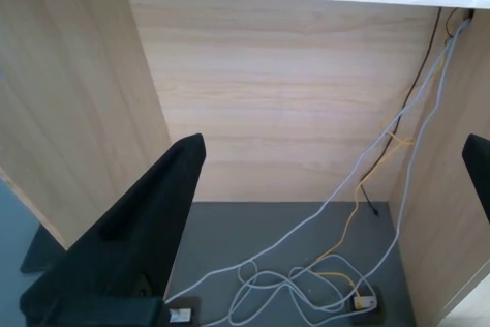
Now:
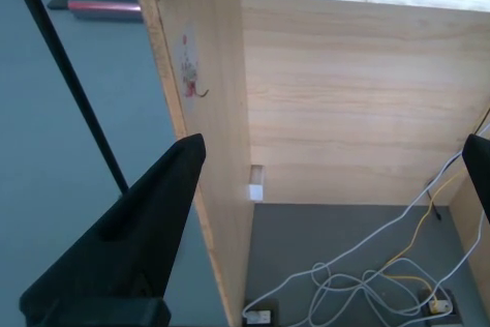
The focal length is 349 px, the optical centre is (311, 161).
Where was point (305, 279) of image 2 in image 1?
[229, 277]
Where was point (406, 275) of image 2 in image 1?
[334, 272]
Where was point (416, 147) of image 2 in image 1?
[340, 142]
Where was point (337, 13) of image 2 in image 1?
[226, 8]
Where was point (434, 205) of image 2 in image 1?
[369, 200]
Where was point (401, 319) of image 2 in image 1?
[323, 315]
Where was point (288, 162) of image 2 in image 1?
[215, 159]
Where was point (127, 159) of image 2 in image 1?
hidden
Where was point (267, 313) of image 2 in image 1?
[187, 311]
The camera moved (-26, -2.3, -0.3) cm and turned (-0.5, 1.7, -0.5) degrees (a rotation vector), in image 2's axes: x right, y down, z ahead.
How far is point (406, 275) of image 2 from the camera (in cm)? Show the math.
In image 1: (334, 272)
Lens distortion: small
Corrected for the turn = (334, 272) rotated by (0.5, -1.7, 0.5) degrees = (323, 269)
Disparity in x = 323 - 406 = -83 px
Pixels from centre = 323 - 311 = 12 px
Depth = (focal length * move right - pixels from centre * move ahead) / disparity = (349 * (-26) - 12 * (-0.3)) / (-83) = (-9074 - (-3.6)) / (-83) = -9070.4 / (-83) = 109.3 cm
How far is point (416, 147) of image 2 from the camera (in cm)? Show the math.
In image 1: (340, 142)
Lens distortion: small
Corrected for the turn = (340, 142) rotated by (0.5, -1.7, 0.5) degrees = (330, 139)
Disparity in x = 330 - 416 = -86 px
Pixels from centre = 330 - 311 = 19 px
Depth = (focal length * move right - pixels from centre * move ahead) / disparity = (349 * (-26) - 19 * (-0.3)) / (-86) = (-9074 - (-5.7)) / (-86) = -9068.3 / (-86) = 105.4 cm
